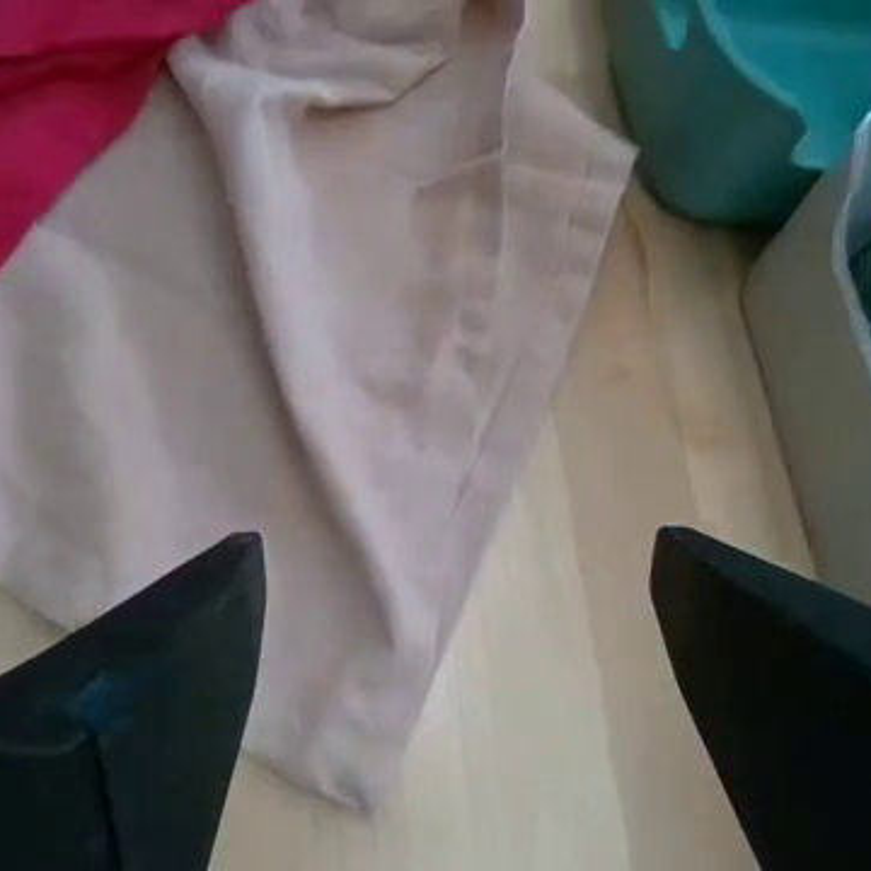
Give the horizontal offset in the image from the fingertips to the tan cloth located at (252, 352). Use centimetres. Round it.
Just about 6 centimetres to the left.
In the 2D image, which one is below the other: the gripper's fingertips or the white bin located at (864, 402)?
In the 2D image, the gripper's fingertips are below the white bin located at (864, 402).
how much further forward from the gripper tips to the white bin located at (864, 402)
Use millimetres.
Close to 140 millimetres.
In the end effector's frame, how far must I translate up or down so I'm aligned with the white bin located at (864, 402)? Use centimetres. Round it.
It's 2 centimetres down.
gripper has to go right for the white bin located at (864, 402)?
Yep.
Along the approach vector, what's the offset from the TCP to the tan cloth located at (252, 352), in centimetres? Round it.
Around 17 centimetres forward.
